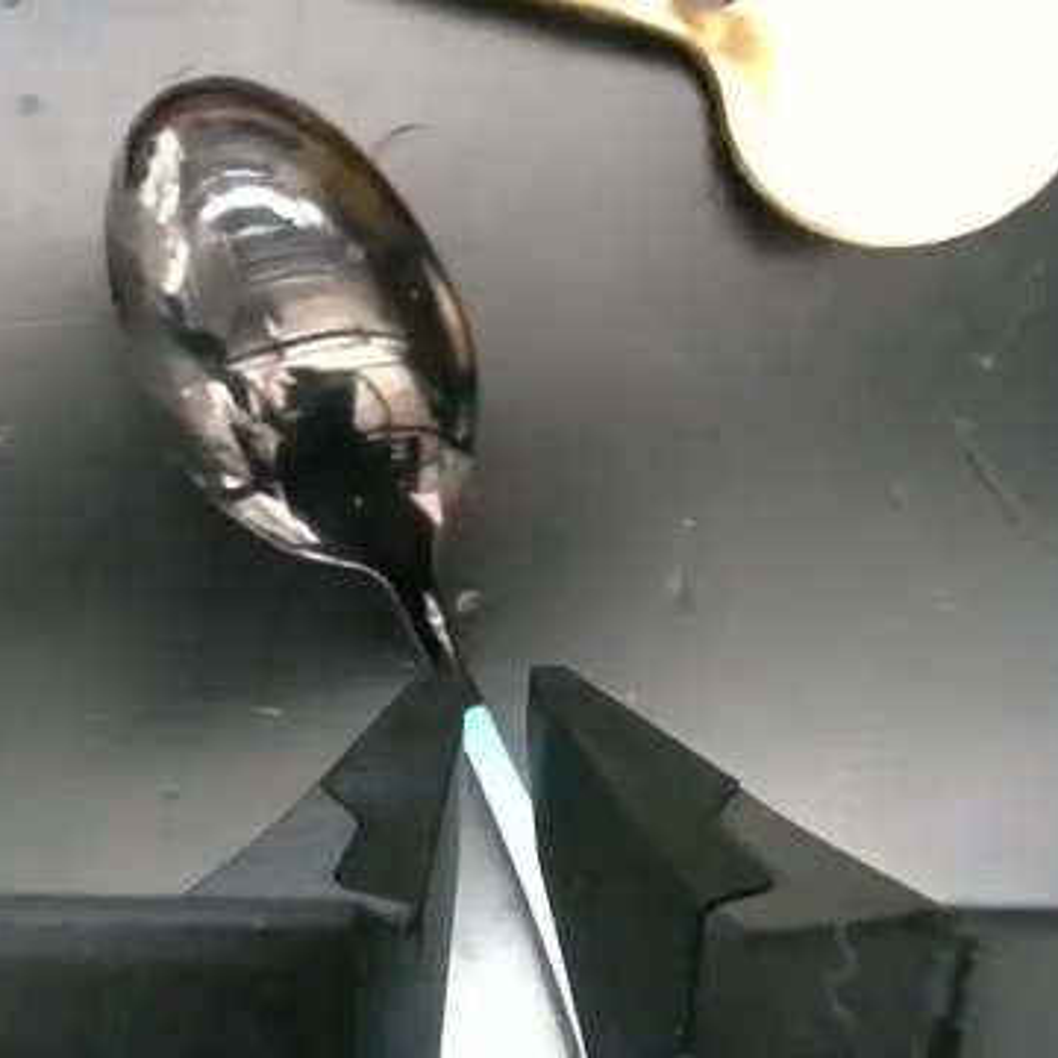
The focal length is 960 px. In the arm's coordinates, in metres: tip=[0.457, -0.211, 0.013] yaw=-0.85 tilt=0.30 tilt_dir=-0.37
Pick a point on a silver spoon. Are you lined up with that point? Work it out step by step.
Silver spoon: pixel (283, 292)
Where the gripper would land: (451, 667)
Error right in the image: about -0.021 m
Error up in the image: about 0.046 m
Image right, in the arm's axes = (cos(yaw), sin(yaw)) = (cos(-0.85), sin(-0.85)) = (0.660, -0.751)
Image up, in the arm's axes = (-sin(yaw), cos(yaw)) = (0.751, 0.660)
Move = error right * image right + error up * image up = -0.021 * (0.660, -0.751) + 0.046 * (0.751, 0.660) = (0.021, 0.046) m
Target = tip + move = (0.457, -0.211) + (0.021, 0.046) = (0.478, -0.165) m
Length of the move = sqrt(0.021^2 + 0.046^2) = 0.051 m
Lined up (within 0.02 m)? 0.051 >= 0.02, so no
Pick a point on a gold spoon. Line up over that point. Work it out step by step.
Gold spoon: pixel (909, 107)
Where the gripper would land: (451, 667)
Error right in the image: about 0.054 m
Error up in the image: about 0.068 m
Image right, in the arm's axes = (cos(yaw), sin(yaw)) = (cos(-0.85), sin(-0.85)) = (0.660, -0.751)
Image up, in the arm's axes = (-sin(yaw), cos(yaw)) = (0.751, 0.660)
Move = error right * image right + error up * image up = 0.054 * (0.660, -0.751) + 0.068 * (0.751, 0.660) = (0.087, 0.004) m
Target = tip + move = (0.457, -0.211) + (0.087, 0.004) = (0.544, -0.207) m
Length of the move = sqrt(0.087^2 + 0.004^2) = 0.087 m
Lined up before moving (within 0.02 m)? 0.087 >= 0.02, so no
